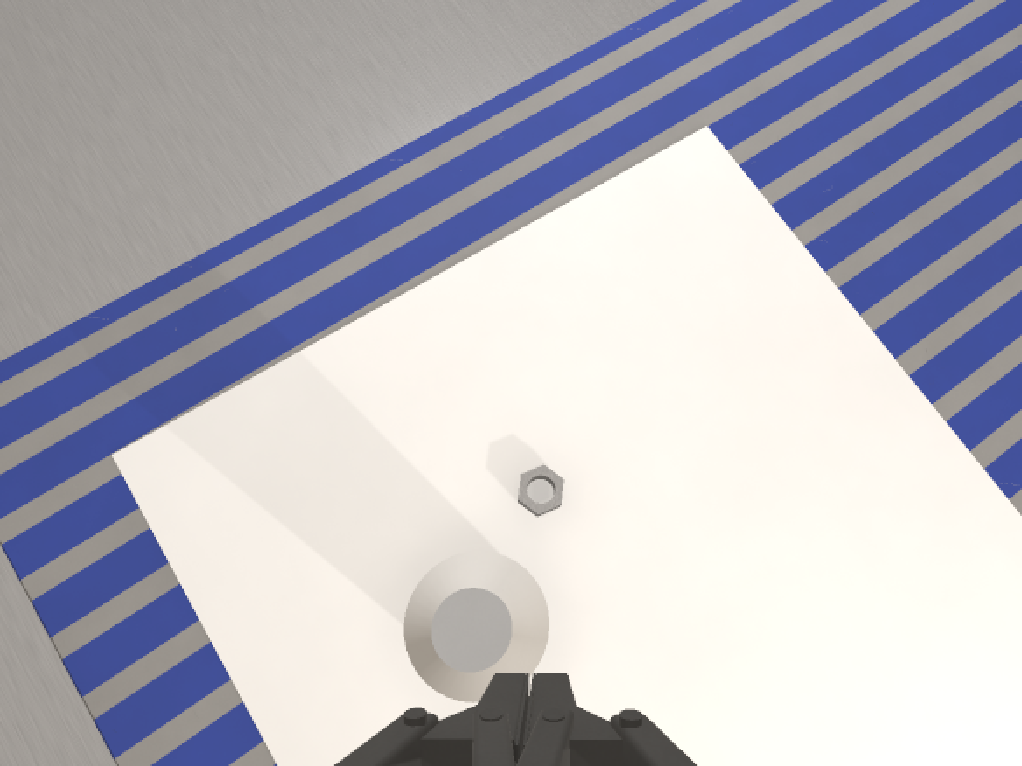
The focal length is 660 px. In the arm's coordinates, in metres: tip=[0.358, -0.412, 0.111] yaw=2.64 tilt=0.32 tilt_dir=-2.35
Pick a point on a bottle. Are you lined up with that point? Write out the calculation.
Bottle: pixel (475, 623)
Spot straight below the gripper: (522, 651)
Gap right in the image ~ -0.019 m
Gap up in the image ~ 0.011 m
Image right, in the arm's axes = (cos(yaw), sin(yaw)) = (cos(2.64), sin(2.64)) = (-0.877, 0.481)
Image up, in the arm's axes = (-sin(yaw), cos(yaw)) = (-0.481, -0.877)
Move = gap right * image right + gap up * image up = -0.019 * (-0.877, 0.481) + 0.011 * (-0.481, -0.877) = (0.011, -0.019) m
Goal = tip + move = (0.358, -0.412) + (0.011, -0.019) = (0.369, -0.431) m
Length of the move = sqrt(0.011**2 + (-0.019)**2) = 0.022 m
Lined up (within 0.02 m)? 0.022 >= 0.02, so no
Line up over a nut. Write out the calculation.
Nut: pixel (546, 476)
Spot straight below the gripper: (522, 651)
Gap right in the image ~ 0.014 m
Gap up in the image ~ 0.090 m
Image right, in the arm's axes = (cos(yaw), sin(yaw)) = (cos(2.64), sin(2.64)) = (-0.877, 0.481)
Image up, in the arm's axes = (-sin(yaw), cos(yaw)) = (-0.481, -0.877)
Move = gap right * image right + gap up * image up = 0.014 * (-0.877, 0.481) + 0.090 * (-0.481, -0.877) = (-0.056, -0.072) m
Goal = tip + move = (0.358, -0.412) + (-0.056, -0.072) = (0.302, -0.484) m
Length of the move = sqrt((-0.056)**2 + (-0.072)**2) = 0.091 m
Already lined up (within 0.02 m)? 0.091 >= 0.02, so no
